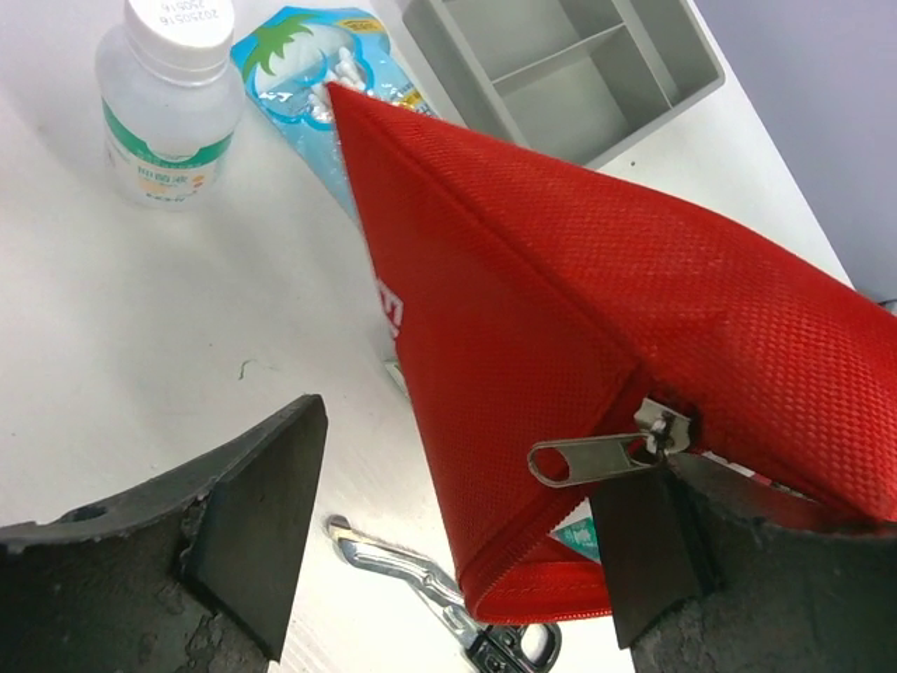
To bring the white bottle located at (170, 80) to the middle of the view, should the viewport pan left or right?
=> left
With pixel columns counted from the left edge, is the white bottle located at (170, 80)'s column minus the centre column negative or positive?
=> negative
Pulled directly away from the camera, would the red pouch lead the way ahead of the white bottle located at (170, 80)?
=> no
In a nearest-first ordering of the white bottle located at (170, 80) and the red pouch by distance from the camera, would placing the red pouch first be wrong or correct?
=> correct
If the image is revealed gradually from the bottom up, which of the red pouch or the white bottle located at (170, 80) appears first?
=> the red pouch
